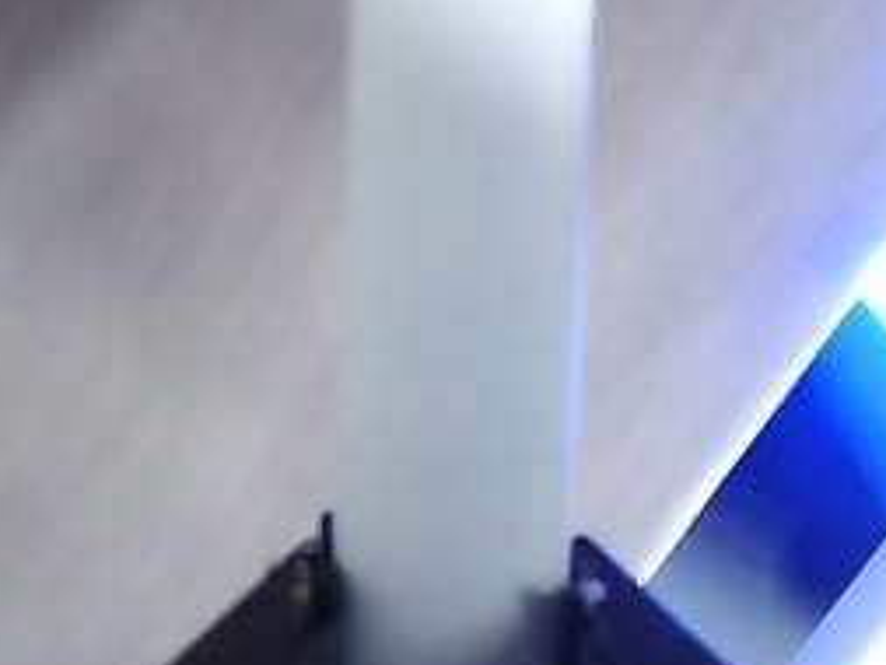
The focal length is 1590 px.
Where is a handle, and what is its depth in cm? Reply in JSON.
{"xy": [474, 131], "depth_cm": 10.9}
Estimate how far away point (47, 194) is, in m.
0.255
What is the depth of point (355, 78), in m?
0.110
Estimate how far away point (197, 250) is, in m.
0.256
